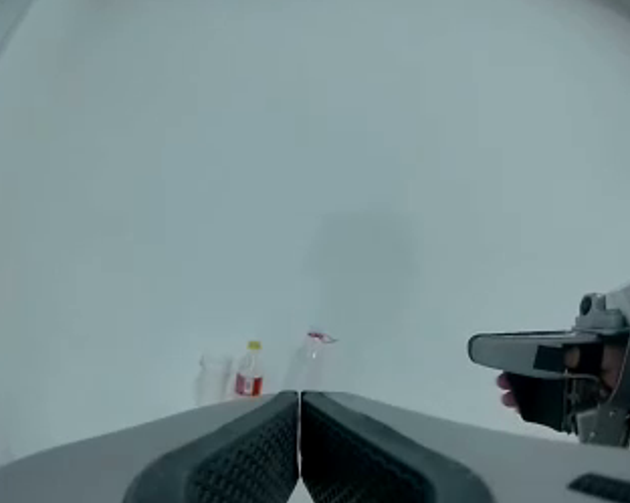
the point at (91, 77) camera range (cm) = 88.9
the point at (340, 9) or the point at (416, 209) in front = point at (416, 209)
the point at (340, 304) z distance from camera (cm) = 75.6
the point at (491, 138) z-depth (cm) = 84.0
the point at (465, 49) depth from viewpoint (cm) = 89.9
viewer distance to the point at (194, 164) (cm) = 82.4
